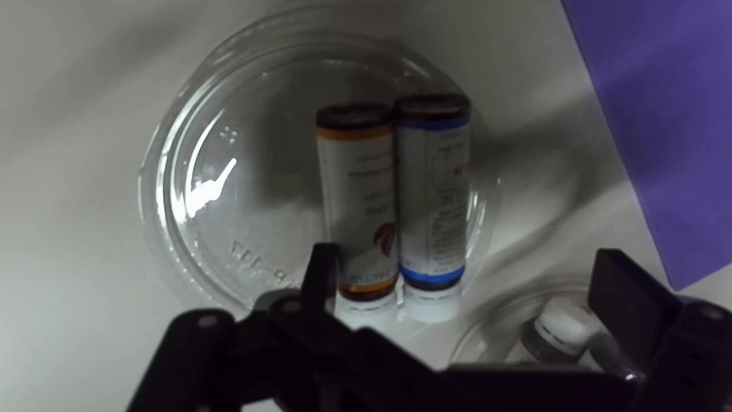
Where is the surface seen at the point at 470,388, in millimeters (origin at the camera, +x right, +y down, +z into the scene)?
(19, 33, 85)

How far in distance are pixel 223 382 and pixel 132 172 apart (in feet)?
0.299

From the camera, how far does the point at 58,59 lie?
14.7 cm

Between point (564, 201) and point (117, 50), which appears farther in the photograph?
point (564, 201)

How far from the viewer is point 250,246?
17.9 centimetres

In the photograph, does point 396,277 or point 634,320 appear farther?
point 396,277

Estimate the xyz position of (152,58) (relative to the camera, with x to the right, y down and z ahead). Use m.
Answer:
(-0.066, -0.046, 0.150)

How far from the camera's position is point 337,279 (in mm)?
161

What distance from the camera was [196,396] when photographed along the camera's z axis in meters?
0.086

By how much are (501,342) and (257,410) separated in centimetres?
11.2

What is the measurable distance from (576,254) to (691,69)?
0.080m

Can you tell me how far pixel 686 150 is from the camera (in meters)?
0.182

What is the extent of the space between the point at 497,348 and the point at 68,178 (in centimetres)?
18.1

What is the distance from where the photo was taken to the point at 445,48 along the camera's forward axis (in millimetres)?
158

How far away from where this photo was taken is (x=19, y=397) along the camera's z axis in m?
0.195

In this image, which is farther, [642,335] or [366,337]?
[642,335]

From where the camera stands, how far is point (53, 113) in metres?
0.154

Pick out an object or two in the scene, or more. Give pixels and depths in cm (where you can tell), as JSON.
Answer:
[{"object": "blue-banded bottle", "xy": [433, 200], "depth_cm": 14.8}, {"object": "round clear lid", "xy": [270, 168]}, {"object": "capped bottle", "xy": [559, 330], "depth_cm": 18.8}, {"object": "orange-banded bottle", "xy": [361, 194], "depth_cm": 14.6}]
